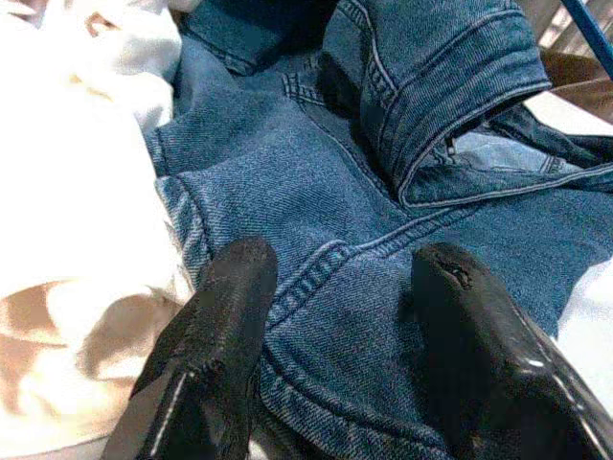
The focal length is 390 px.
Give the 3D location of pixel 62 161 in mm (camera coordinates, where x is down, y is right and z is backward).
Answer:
(-18, -64, -99)

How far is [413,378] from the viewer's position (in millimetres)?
92

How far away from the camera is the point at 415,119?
0.159m

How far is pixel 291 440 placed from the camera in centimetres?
9.2

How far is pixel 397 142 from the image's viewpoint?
163 mm

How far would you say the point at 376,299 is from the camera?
10.7cm

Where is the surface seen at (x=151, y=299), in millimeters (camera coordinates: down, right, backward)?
(14, -34, -82)

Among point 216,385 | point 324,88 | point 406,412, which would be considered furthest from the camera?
point 324,88

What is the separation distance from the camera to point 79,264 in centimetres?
7.5

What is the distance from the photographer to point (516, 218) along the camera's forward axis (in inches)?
6.71

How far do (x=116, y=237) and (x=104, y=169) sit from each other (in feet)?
0.097

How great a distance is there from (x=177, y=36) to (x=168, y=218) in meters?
0.133

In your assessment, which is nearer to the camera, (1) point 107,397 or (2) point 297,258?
(1) point 107,397

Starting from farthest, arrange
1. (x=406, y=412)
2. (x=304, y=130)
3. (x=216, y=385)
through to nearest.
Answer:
(x=304, y=130)
(x=406, y=412)
(x=216, y=385)

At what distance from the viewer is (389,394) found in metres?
0.089

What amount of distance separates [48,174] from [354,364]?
0.087m

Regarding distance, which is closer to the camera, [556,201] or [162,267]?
[162,267]

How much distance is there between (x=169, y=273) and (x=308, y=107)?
143 mm

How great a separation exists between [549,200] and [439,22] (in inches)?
3.97

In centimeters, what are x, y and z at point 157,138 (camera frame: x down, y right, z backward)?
(-3.4, -5.5, -13.8)

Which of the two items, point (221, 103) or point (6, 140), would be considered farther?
point (221, 103)

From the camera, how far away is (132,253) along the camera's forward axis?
0.084 m

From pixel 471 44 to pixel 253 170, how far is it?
9.8 centimetres
